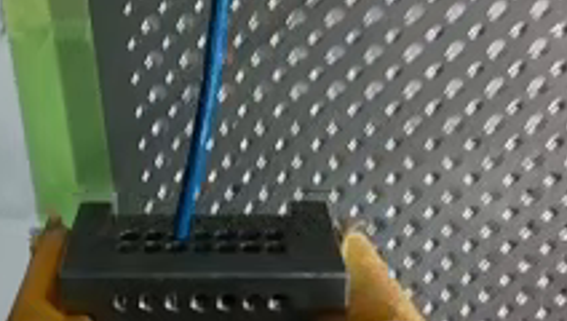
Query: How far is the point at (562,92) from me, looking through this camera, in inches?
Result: 16.9 in.
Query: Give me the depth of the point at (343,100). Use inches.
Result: 17.4 in.
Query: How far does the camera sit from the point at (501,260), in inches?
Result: 18.3 in.
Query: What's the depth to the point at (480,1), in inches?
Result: 16.4 in.
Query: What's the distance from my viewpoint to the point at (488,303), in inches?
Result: 18.7 in.
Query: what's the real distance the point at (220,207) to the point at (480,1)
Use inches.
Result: 7.1 in.
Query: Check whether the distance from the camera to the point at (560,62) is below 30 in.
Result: Yep.
